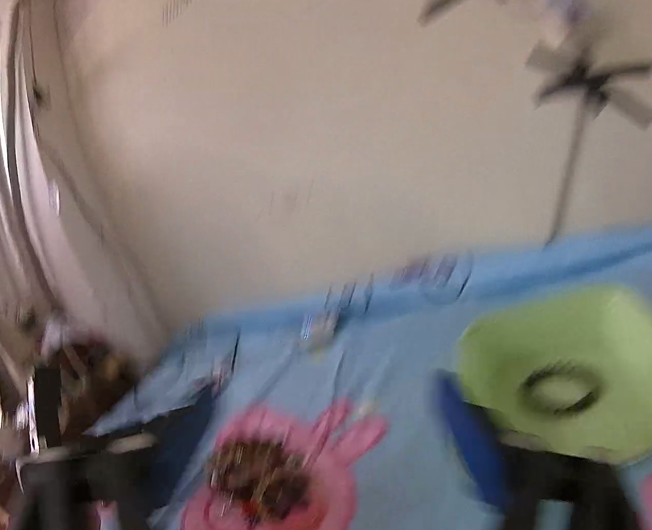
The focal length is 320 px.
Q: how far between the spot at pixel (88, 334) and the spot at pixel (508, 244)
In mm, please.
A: 1006 millimeters
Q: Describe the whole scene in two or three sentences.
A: A blurry view shows a surface covered with a blue sheet in front of a plain, pale wall. A pink bunny-shaped dish filled with small brownish items sits near the front, and a green container holding a dark ring is on the right. Dark gripper parts show along the bottom edge, and there are pale hanging fabric and clutter on the left.
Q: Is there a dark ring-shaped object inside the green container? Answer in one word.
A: Yes
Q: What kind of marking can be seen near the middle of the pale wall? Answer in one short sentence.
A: There is a faint, darker smudge on the wall.
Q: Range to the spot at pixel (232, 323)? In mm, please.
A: 652 millimeters
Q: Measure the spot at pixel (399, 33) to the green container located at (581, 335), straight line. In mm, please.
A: 419 millimeters
